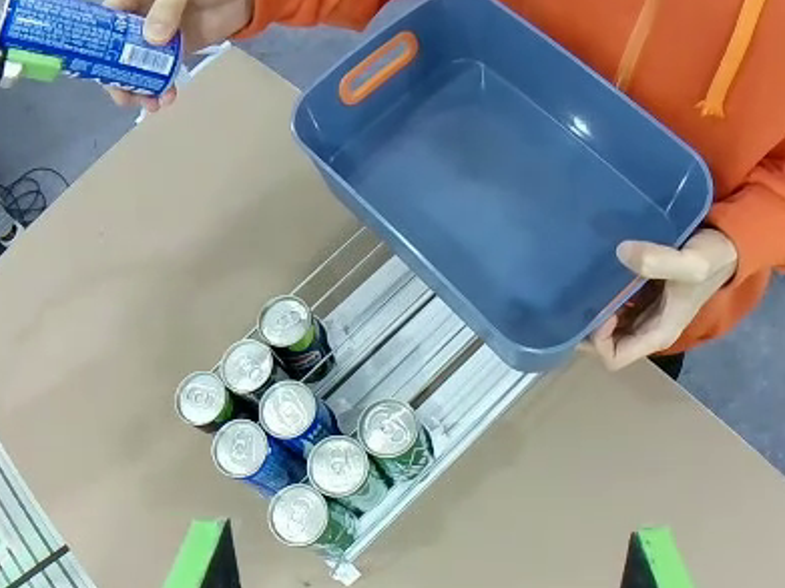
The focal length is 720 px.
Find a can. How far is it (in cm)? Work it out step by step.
Position in the image: (306, 518)
Endpoints: (308, 544), (317, 490)
Apparent size = sqrt((317 - 308)**2 + (544 - 490)**2) = 55 px
Actual size ~ 4.5 cm
Depth = focal length * actual size / apparent size = 720 * 4.5 / 55 = 58.9 cm
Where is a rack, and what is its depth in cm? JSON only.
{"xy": [400, 344], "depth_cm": 76.7}
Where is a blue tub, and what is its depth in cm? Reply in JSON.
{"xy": [470, 141], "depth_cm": 60.1}
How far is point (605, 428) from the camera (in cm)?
71.5
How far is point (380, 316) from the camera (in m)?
0.782
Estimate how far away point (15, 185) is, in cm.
206.6
